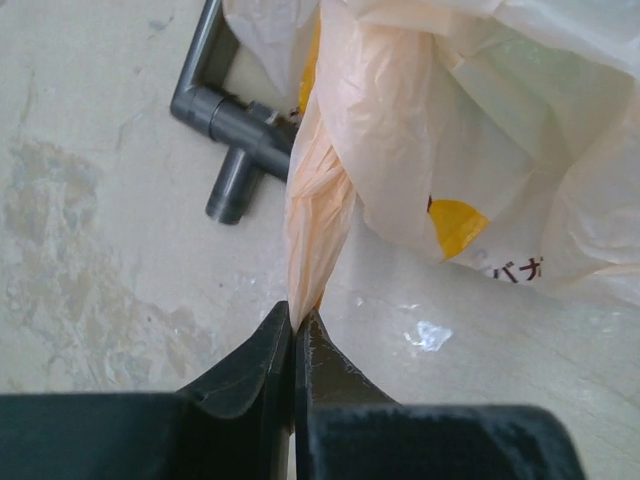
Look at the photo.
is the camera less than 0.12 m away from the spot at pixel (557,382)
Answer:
No
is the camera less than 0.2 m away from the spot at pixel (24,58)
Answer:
No
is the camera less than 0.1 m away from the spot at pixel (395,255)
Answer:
No
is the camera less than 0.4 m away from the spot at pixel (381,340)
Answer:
Yes
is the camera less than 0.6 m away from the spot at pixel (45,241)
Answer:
Yes
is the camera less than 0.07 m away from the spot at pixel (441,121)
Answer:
No
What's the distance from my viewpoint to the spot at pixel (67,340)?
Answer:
The z-distance from the camera to the spot at pixel (67,340) is 0.306 m.
